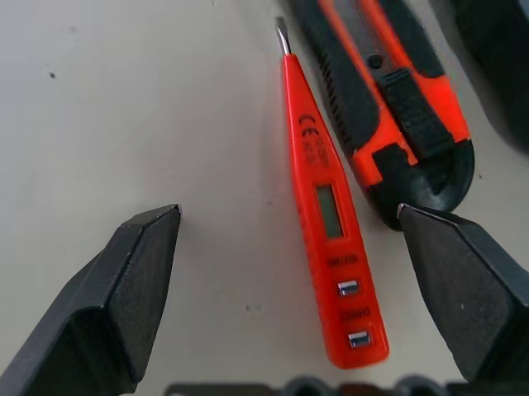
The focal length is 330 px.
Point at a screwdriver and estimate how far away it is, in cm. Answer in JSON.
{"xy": [355, 337], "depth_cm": 9.2}
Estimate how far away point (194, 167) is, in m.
0.107
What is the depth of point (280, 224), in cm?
10.7
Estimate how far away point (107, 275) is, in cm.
6.3
